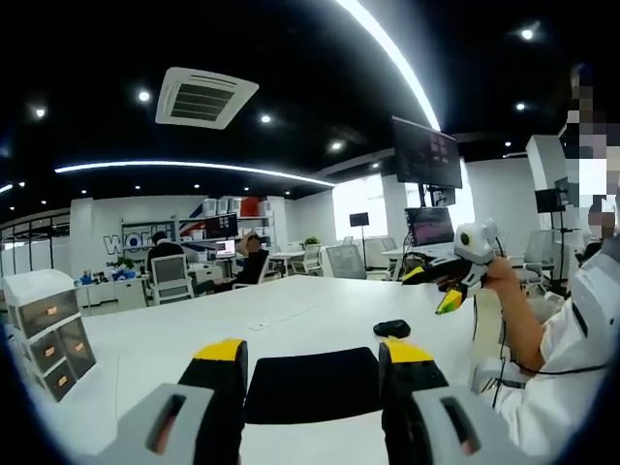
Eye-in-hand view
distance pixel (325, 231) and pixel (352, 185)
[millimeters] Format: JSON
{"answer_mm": 1561}
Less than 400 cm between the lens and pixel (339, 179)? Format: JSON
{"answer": false}
